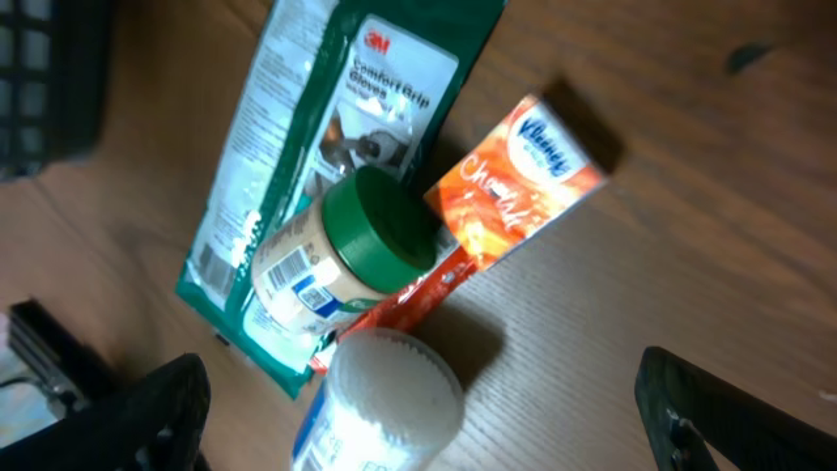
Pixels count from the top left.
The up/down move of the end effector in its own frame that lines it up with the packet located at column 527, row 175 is 1.4cm up.
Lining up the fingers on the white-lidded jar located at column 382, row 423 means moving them 1.7cm left and 10.6cm down.
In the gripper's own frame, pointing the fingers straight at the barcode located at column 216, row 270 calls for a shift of 15.2cm left and 8.8cm down.
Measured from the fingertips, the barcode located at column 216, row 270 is 27.2cm away.
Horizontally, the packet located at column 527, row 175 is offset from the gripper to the right.
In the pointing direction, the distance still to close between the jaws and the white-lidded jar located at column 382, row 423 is 8.4cm.
